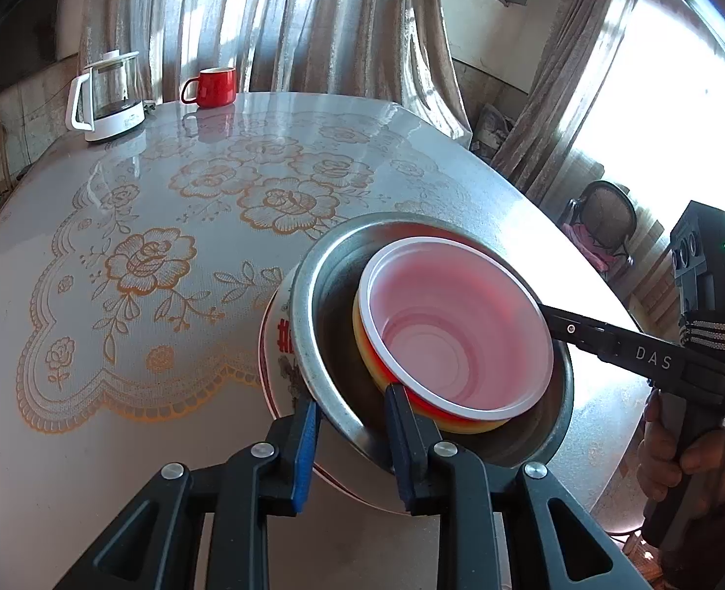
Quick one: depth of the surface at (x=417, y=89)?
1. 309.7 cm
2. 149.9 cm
2
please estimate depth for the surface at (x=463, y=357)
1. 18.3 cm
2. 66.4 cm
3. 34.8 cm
1
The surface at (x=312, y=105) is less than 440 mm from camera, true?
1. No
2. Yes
1
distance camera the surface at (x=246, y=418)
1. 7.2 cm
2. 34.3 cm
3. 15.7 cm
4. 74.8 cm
3
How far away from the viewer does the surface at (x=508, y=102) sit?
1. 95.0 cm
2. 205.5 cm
2
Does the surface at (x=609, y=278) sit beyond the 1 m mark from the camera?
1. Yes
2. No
1
